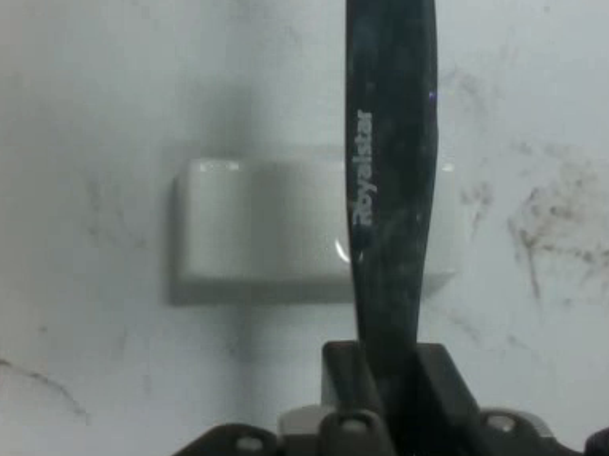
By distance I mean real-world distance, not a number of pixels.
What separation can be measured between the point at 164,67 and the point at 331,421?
0.464 ft

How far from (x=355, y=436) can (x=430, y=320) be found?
0.414 ft

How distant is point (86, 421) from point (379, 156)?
0.377ft

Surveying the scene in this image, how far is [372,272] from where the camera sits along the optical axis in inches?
7.01

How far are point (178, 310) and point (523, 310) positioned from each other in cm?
9.2

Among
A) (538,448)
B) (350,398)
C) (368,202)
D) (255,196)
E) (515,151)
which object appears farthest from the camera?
(515,151)

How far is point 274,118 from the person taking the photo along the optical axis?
0.26 metres

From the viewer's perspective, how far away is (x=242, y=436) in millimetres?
137

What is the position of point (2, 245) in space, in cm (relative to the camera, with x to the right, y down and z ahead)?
(-7.8, 0.5, 24.4)

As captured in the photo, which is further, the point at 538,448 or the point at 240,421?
the point at 240,421

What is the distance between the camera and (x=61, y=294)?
245mm

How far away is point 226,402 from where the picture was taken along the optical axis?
0.25 meters

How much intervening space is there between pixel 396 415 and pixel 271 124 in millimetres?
104

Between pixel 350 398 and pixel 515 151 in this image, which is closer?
pixel 350 398

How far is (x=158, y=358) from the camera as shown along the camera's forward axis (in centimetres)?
24.7

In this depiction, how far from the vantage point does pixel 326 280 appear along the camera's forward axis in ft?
0.79

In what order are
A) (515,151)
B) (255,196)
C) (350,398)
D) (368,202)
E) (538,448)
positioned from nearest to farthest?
(538,448) → (350,398) → (368,202) → (255,196) → (515,151)

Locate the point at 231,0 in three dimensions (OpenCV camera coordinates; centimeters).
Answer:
(-2.0, -6.2, 25.9)

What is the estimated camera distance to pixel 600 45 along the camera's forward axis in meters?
0.27

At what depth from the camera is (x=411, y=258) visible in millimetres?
178

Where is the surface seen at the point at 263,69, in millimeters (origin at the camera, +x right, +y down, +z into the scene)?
(-11, -43, 258)

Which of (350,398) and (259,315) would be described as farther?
(259,315)

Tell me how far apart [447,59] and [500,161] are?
0.102 ft
